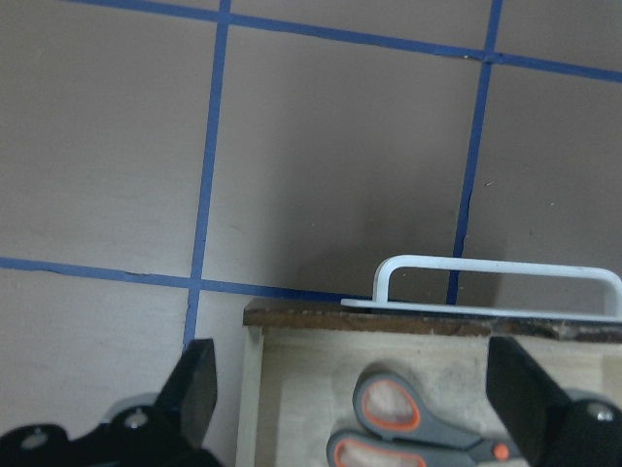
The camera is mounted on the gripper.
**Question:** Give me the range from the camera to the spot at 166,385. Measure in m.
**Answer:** 0.115 m or so.

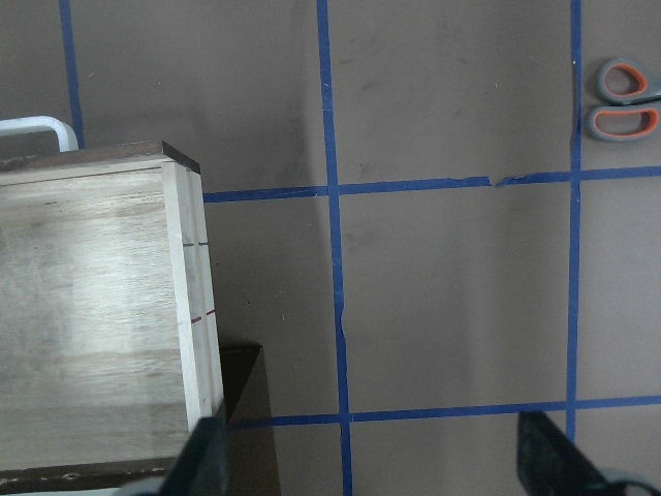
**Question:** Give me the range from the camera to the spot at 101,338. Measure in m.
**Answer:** 0.370 m or so.

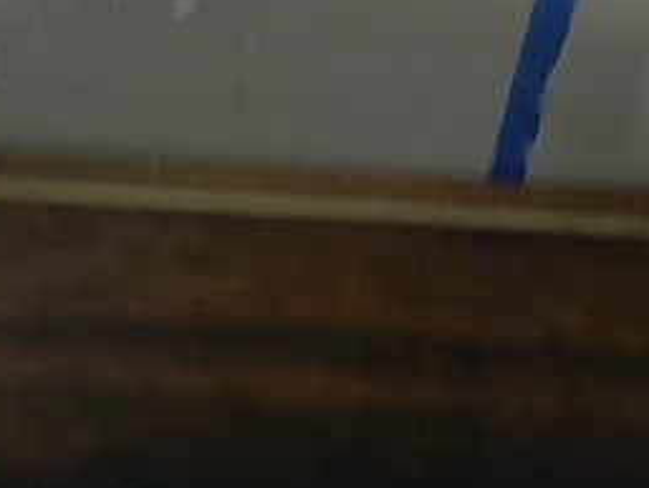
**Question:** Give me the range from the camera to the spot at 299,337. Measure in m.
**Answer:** 0.266 m or so.

